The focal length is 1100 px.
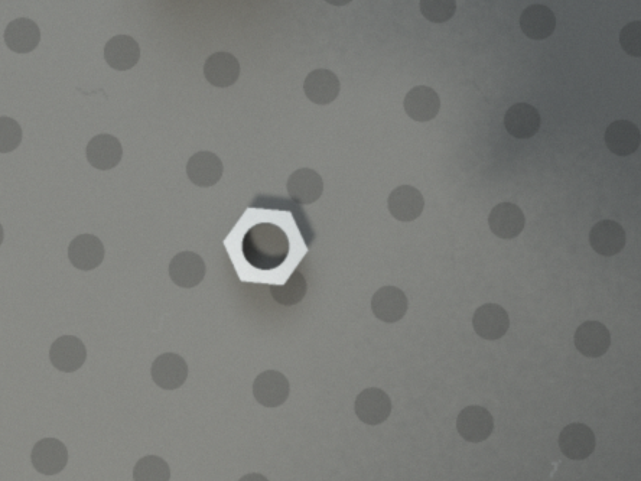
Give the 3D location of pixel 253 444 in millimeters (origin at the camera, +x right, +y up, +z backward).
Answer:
(-15, -45, -245)

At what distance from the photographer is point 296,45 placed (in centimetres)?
25.2

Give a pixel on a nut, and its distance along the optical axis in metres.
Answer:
[275, 221], 0.240 metres

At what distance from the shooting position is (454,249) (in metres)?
0.252

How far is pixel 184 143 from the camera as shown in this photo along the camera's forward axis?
24.8cm

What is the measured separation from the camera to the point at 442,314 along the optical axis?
9.87 inches

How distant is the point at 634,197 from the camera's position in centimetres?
25.6

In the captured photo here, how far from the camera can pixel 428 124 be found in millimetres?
253

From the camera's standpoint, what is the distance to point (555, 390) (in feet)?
0.826

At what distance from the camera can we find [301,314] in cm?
24.8

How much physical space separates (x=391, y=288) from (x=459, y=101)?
45 mm

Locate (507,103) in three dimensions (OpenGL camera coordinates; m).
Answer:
(0.042, 0.031, -0.255)
